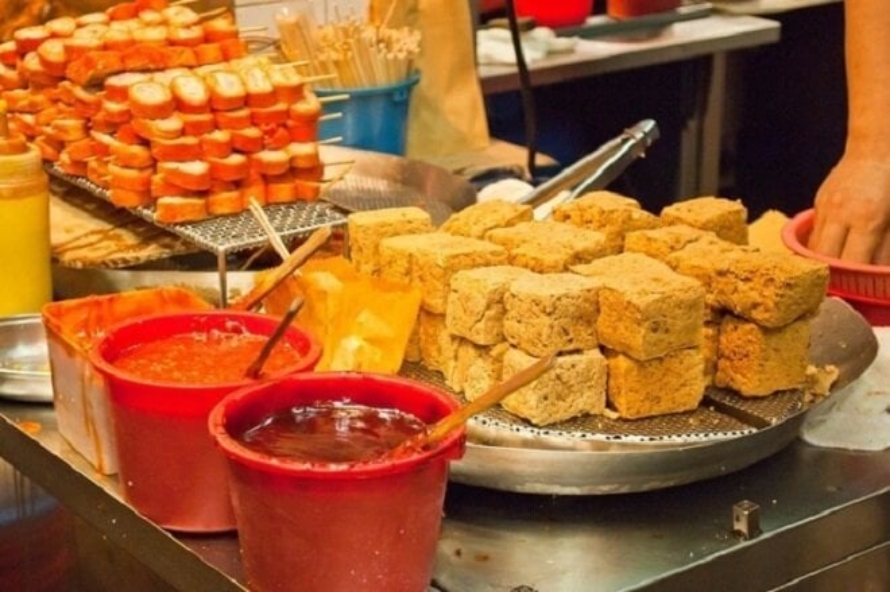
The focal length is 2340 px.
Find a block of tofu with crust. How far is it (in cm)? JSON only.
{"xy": [646, 305], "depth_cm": 200.4}
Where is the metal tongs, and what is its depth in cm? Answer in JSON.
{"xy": [592, 169], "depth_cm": 259.5}
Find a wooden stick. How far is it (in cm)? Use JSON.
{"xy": [283, 270], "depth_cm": 203.0}
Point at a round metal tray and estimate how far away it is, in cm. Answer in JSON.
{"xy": [661, 440], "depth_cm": 201.8}
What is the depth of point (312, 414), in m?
1.869
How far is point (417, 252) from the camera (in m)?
2.140
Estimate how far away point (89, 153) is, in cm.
272.5
